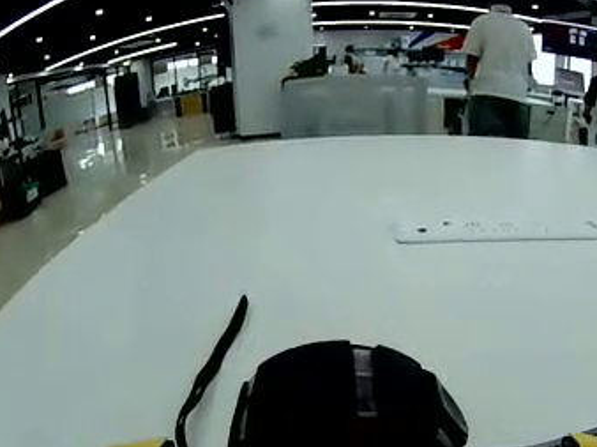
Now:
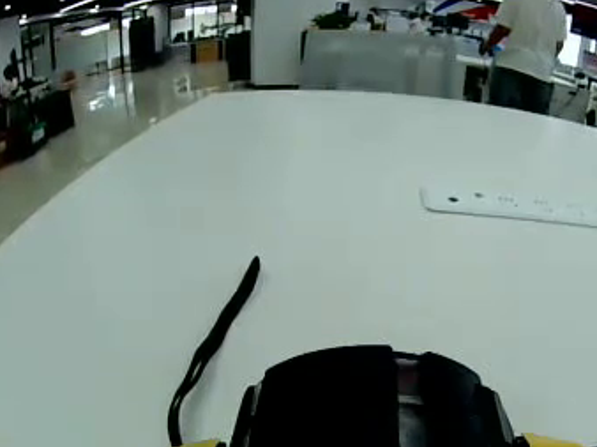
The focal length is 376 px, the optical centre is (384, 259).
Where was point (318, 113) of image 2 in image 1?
[299, 161]
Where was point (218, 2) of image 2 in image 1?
[198, 55]
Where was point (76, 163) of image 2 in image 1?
[71, 222]
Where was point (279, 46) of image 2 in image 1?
[261, 95]
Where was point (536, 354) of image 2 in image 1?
[502, 359]
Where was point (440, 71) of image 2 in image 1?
[416, 107]
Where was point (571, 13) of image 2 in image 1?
[540, 32]
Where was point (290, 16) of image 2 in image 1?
[270, 65]
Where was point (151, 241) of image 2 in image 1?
[150, 289]
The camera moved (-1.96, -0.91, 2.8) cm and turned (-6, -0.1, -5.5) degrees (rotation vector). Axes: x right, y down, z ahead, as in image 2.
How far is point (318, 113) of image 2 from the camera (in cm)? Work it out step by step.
In image 1: (299, 161)
Lens distortion: too large to triangulate
Depth by eye ~ 61.7 cm
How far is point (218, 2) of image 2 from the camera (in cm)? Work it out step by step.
In image 1: (198, 55)
Lens distortion: too large to triangulate
Depth by eye ~ 438.3 cm
